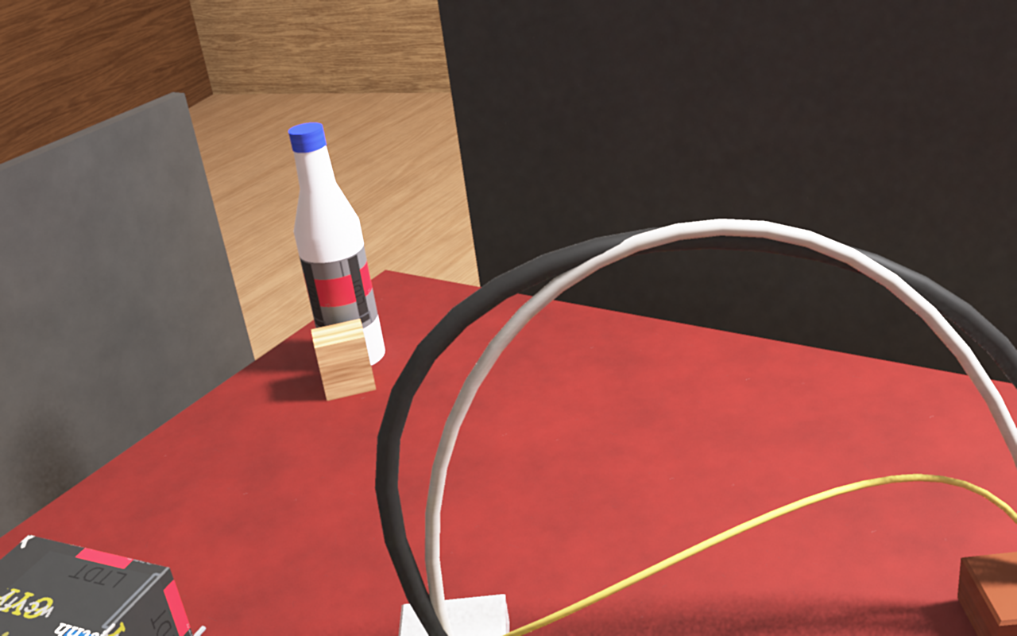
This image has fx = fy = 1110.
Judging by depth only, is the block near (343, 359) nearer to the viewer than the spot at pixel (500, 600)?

no

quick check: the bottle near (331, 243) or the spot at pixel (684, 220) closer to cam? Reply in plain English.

Looking at the bottle near (331, 243) and the spot at pixel (684, 220), the camera sits closer to the bottle near (331, 243).

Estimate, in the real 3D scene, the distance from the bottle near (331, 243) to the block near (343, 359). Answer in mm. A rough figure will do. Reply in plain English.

In the real scene, the bottle near (331, 243) and the block near (343, 359) are separated by 104 mm, point to point.

